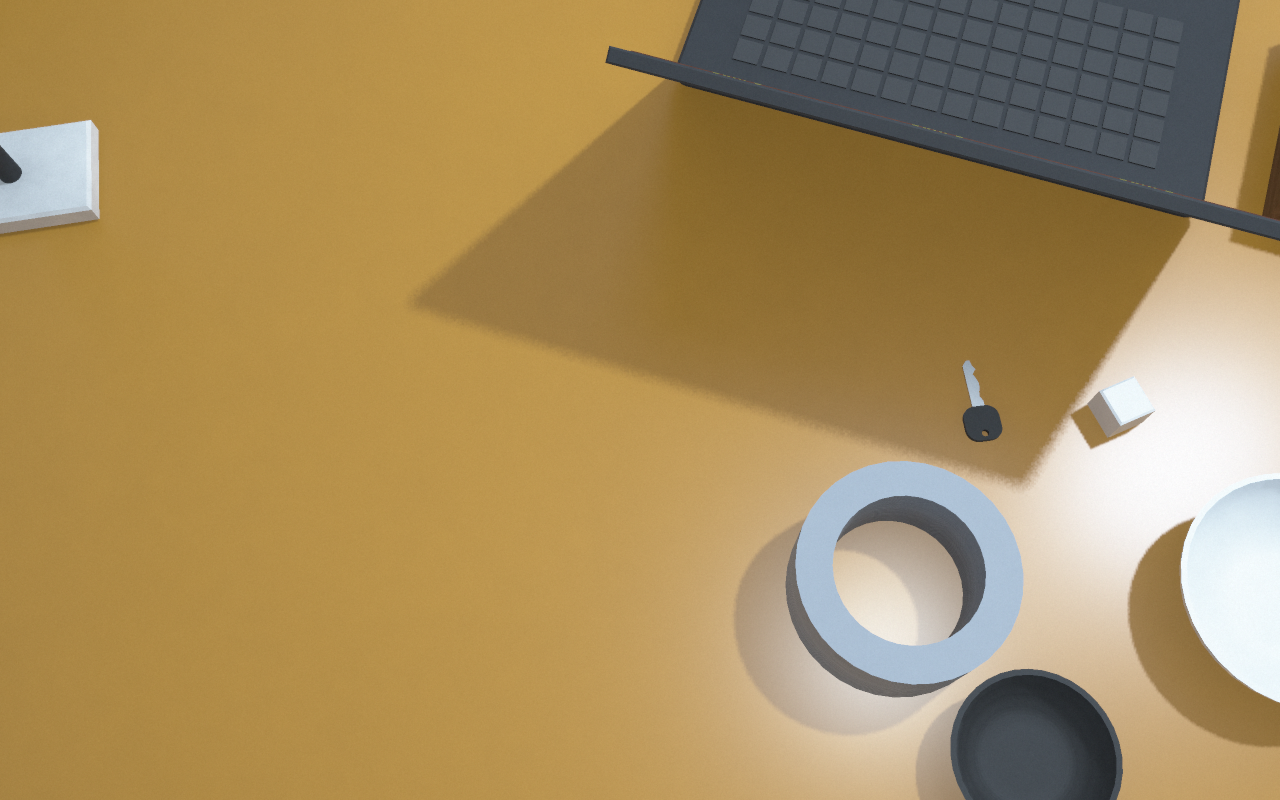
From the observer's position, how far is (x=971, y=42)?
76.4 cm

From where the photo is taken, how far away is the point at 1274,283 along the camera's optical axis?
0.72 metres

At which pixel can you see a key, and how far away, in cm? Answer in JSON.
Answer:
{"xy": [979, 411], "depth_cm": 68.6}

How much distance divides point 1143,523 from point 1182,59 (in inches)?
11.84

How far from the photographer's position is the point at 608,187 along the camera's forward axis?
2.437 feet

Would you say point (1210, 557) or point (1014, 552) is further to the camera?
point (1210, 557)

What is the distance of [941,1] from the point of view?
0.77 meters

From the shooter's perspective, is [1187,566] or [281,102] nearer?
[1187,566]

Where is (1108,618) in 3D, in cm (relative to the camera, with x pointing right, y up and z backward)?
(24.8, -11.6, -64.6)

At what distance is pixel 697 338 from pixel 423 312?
0.527 feet

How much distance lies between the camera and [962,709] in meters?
0.61

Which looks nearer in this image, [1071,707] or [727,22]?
[1071,707]

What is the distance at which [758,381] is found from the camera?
2.285 ft

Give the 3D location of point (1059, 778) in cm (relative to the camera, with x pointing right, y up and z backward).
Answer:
(21.1, -19.0, -61.4)

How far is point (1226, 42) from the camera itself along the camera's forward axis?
0.76m

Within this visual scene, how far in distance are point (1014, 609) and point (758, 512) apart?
0.14 meters

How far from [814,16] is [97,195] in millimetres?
455

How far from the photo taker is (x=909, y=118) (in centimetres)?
74.5
